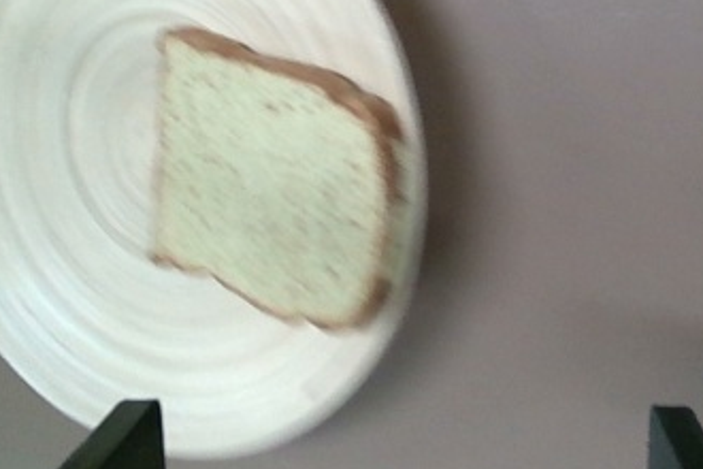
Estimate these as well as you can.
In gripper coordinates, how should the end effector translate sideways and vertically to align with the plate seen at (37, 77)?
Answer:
Shift 21.0 cm left and 5.2 cm up.
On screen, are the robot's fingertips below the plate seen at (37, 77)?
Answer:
Yes.
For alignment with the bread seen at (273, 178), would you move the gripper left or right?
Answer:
left
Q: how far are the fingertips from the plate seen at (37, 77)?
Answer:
Looks like 34.6 cm.
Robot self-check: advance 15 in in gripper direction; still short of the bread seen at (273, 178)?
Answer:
No.
